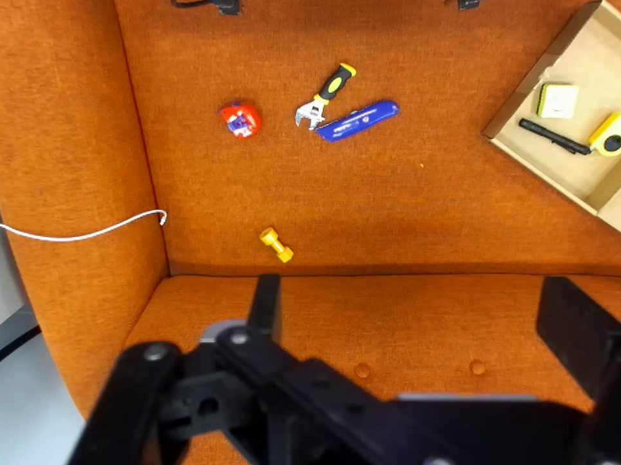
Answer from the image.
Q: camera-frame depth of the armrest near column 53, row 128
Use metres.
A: 0.699 m
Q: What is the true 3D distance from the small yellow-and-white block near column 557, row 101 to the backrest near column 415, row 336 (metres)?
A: 0.445 m
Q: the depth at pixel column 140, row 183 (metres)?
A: 0.831 m
